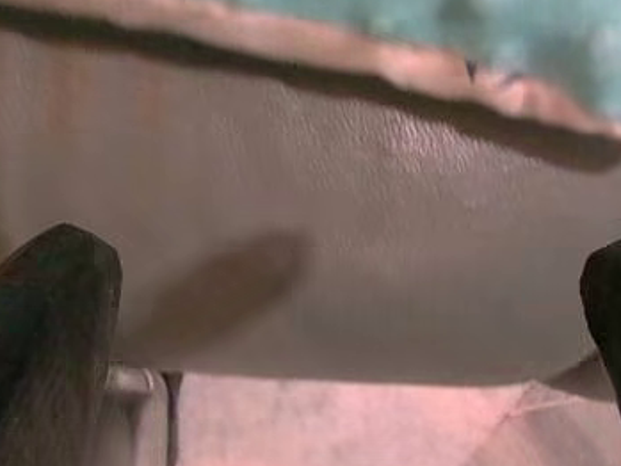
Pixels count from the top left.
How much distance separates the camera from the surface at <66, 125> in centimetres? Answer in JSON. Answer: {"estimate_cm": 17.5}
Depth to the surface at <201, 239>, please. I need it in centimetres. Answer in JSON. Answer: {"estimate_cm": 18.8}
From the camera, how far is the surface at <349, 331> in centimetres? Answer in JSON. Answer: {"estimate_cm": 20.7}
